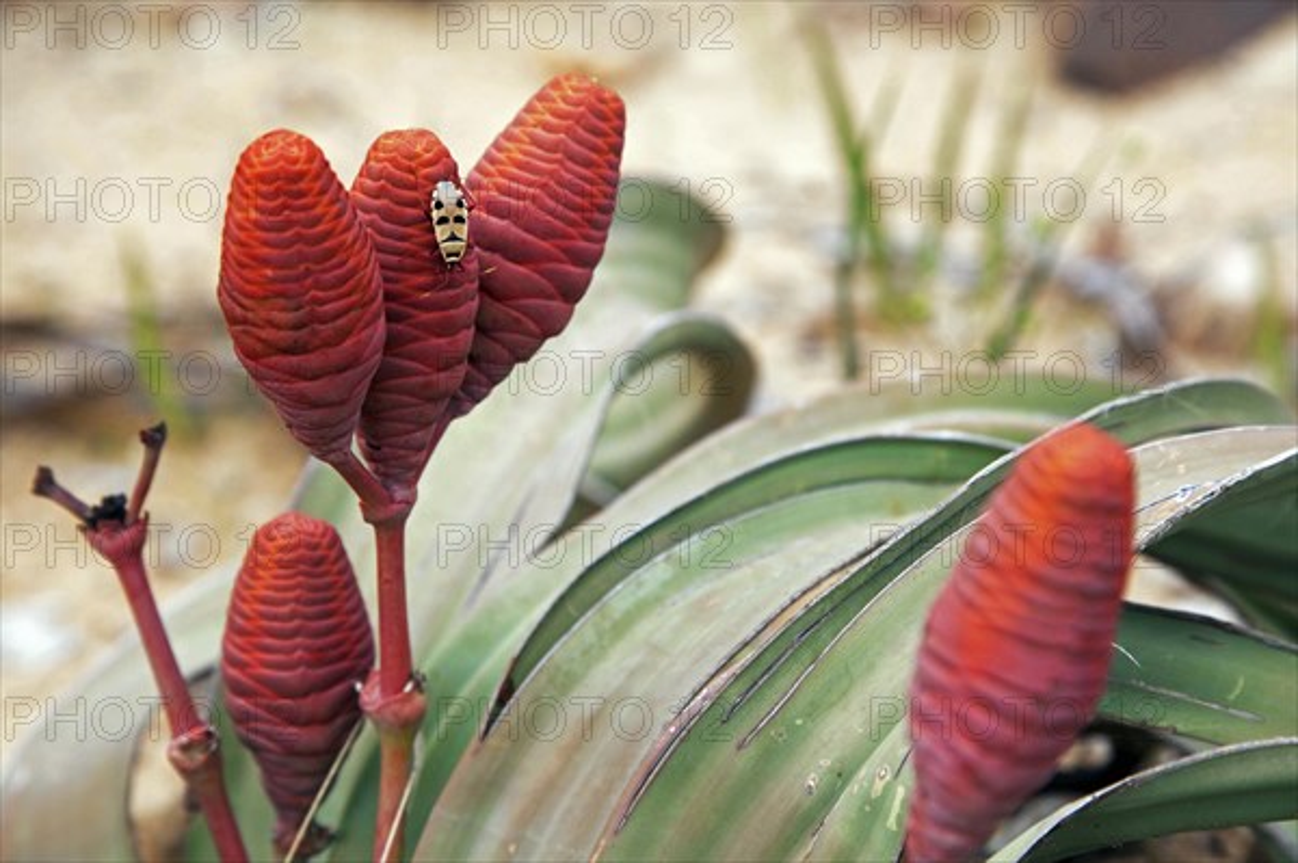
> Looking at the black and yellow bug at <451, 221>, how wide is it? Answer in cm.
0.5 cm.
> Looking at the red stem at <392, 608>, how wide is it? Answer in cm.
0.4 cm.
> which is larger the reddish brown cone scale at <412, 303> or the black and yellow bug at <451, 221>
The reddish brown cone scale.
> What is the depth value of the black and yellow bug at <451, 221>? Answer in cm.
33.0 cm.
